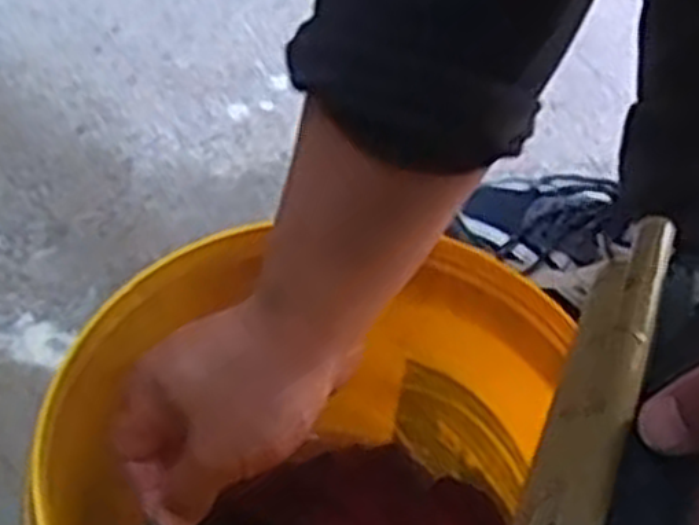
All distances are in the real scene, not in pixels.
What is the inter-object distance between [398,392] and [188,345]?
188mm

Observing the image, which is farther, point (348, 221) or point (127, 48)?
point (127, 48)

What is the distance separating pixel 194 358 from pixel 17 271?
404mm

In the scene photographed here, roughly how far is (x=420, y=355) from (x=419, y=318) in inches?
1.13

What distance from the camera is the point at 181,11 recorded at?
1.009m

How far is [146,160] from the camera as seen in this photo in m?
0.889

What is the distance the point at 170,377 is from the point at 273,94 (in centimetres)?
52.8

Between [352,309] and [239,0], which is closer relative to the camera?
[352,309]

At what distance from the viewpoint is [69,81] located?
36.99 inches

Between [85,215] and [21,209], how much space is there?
5.1cm

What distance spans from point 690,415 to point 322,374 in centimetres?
17.1

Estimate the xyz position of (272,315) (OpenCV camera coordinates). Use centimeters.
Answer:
(-3.2, 2.2, 43.8)

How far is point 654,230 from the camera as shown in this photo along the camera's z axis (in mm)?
389

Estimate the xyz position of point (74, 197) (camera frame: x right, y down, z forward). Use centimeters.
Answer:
(-22.1, -5.2, 85.7)

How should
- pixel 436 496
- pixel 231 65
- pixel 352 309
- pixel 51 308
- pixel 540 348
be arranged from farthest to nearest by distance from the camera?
1. pixel 231 65
2. pixel 51 308
3. pixel 436 496
4. pixel 540 348
5. pixel 352 309

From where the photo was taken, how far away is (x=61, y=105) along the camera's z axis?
3.018 feet

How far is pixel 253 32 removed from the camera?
3.271ft

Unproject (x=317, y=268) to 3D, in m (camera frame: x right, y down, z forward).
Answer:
(-0.013, 0.003, 0.428)

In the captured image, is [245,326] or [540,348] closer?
[245,326]

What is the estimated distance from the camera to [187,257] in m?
0.502

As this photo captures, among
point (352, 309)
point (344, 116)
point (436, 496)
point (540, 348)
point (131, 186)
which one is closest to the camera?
point (344, 116)

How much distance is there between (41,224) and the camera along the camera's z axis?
83.8 cm

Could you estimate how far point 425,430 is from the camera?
621mm
